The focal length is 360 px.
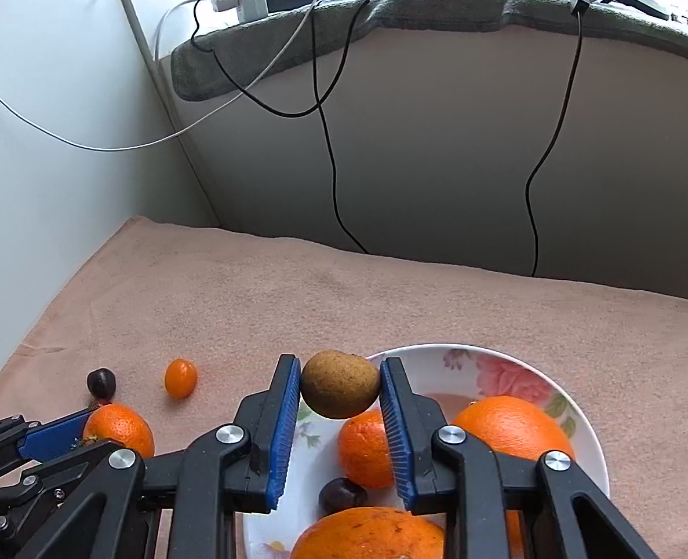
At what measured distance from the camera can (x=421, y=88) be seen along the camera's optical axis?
0.300 meters

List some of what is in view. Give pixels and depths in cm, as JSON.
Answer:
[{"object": "brown fruit", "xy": [341, 384], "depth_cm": 11.1}, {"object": "plate", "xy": [589, 433], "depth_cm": 13.4}]

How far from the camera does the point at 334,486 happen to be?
0.157 m

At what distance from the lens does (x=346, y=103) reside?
1.119 feet

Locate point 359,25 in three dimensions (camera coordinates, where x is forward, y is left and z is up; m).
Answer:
(0.272, -0.015, 0.236)

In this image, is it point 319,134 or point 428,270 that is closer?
point 428,270

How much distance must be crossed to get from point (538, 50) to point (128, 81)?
19.70 inches

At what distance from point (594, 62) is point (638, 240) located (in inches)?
8.03

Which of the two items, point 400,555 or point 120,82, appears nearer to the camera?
point 400,555

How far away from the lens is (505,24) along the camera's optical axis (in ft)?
0.731

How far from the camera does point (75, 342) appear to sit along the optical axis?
0.297 m

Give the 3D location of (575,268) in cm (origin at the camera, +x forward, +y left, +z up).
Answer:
(36.4, -27.8, 1.3)

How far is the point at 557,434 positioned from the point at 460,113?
289 mm

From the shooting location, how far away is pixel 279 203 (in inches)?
19.50

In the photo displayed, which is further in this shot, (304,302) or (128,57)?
(128,57)

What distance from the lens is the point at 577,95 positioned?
0.783 ft

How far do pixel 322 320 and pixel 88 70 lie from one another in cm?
43.8

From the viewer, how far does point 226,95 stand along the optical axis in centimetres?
39.7
